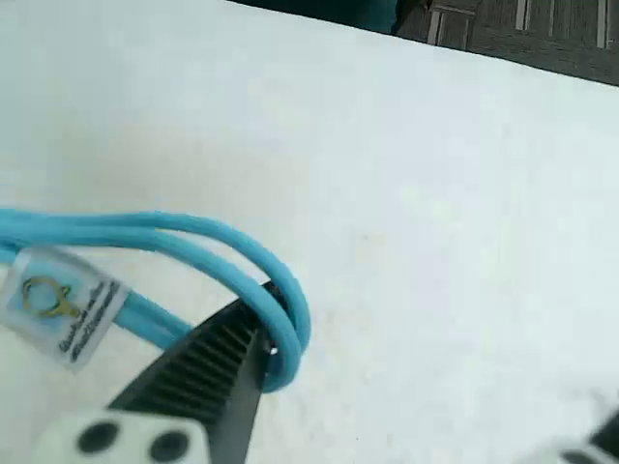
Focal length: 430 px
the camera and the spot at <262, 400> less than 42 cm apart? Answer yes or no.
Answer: yes
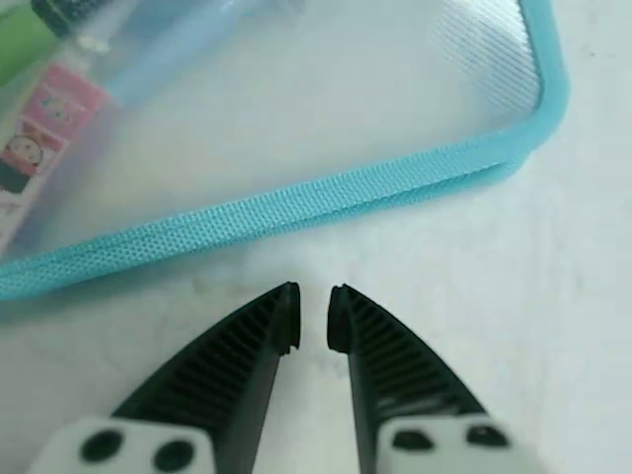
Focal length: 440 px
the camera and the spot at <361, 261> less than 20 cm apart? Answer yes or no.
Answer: yes
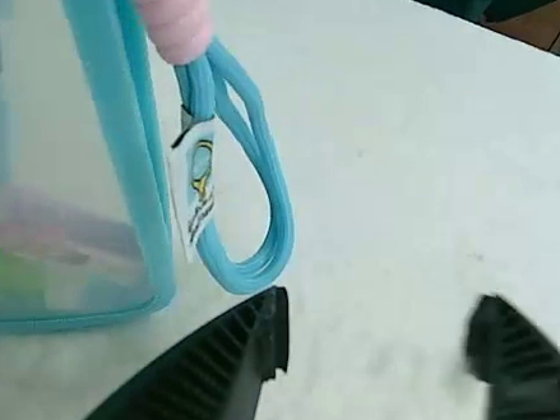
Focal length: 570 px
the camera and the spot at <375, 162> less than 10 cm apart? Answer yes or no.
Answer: no
